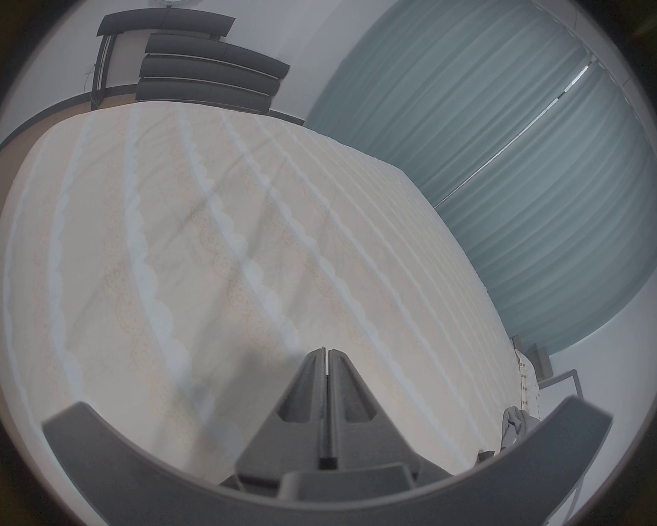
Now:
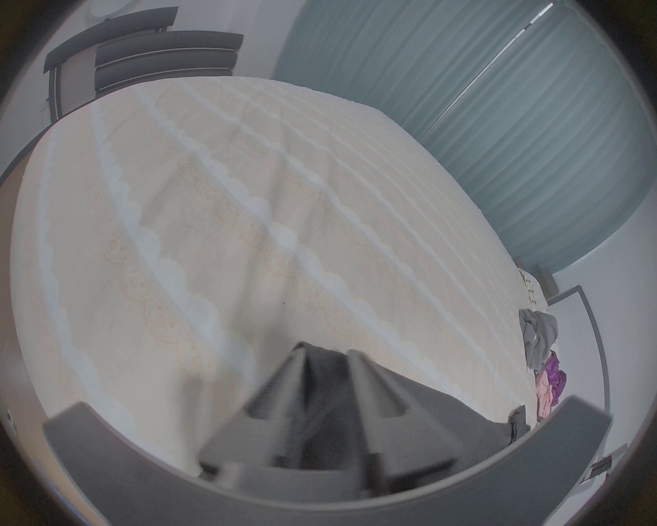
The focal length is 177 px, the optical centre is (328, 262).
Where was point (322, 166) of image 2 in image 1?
[294, 276]
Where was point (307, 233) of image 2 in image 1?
[233, 399]
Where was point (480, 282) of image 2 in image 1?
[465, 402]
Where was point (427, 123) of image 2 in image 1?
[447, 189]
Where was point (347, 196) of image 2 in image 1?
[312, 330]
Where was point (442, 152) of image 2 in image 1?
[457, 221]
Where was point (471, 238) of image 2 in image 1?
[470, 339]
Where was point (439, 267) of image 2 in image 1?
[413, 409]
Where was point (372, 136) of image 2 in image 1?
[383, 209]
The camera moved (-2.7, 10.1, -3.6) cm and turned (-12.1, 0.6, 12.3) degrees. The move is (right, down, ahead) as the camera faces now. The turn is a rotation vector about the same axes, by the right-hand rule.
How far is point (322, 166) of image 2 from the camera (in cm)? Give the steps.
Match in image 1: (294, 276)
Lens distortion: too large to triangulate
Depth by eye ≈ 19.9 cm
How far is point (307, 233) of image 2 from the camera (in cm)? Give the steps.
Match in image 1: (233, 399)
Lens distortion: too large to triangulate
Depth by eye ≈ 14.0 cm
